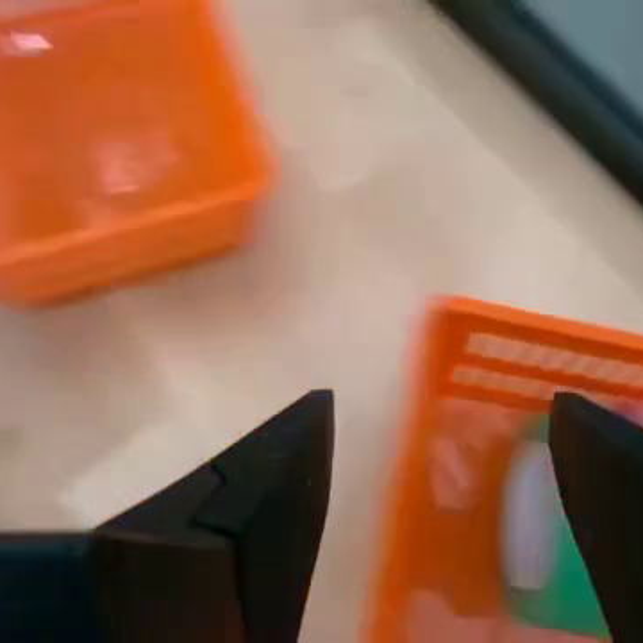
Pointing the fingers straight at the small orange basket seen at (61, 154) calls for a shift of 14 cm to the left and 4 cm up.
Along the tool axis, the small orange basket seen at (61, 154) sits beyond the tool tip by 14 cm.
